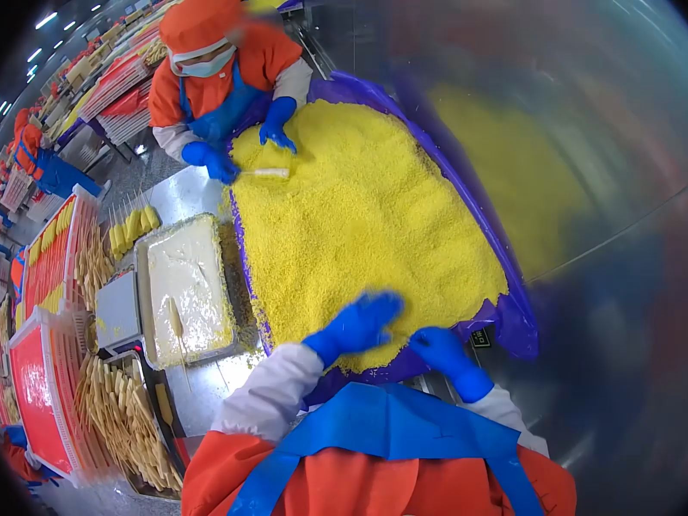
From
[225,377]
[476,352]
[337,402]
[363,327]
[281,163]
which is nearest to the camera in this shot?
[337,402]

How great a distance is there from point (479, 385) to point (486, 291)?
0.787ft

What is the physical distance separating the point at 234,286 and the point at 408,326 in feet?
1.530

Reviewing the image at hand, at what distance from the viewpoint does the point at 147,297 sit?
59.9 centimetres

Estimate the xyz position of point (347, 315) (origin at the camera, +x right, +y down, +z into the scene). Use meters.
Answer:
(0.006, 0.115, 0.517)

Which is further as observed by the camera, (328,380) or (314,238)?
(314,238)

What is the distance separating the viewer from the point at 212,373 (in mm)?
609

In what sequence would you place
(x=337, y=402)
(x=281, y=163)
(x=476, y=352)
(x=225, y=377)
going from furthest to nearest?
(x=476, y=352) → (x=281, y=163) → (x=225, y=377) → (x=337, y=402)

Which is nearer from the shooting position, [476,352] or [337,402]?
[337,402]

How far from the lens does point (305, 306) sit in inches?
23.88

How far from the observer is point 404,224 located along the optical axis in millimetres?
616

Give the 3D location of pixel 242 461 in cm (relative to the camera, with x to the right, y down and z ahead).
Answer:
(-11.5, 21.8, 20.8)

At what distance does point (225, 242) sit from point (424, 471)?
728 millimetres

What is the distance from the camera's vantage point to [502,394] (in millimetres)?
369

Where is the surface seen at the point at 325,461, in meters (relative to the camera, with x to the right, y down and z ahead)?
(-0.025, 0.224, 0.229)

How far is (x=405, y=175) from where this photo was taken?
649 millimetres

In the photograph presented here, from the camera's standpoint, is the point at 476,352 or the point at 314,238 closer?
the point at 314,238

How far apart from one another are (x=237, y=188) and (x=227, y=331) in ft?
1.310

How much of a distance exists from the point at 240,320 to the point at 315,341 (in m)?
0.267

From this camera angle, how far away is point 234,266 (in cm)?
69.9

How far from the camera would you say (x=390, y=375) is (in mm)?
521

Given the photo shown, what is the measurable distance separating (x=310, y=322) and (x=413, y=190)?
414 millimetres

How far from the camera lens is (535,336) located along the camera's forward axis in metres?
0.478
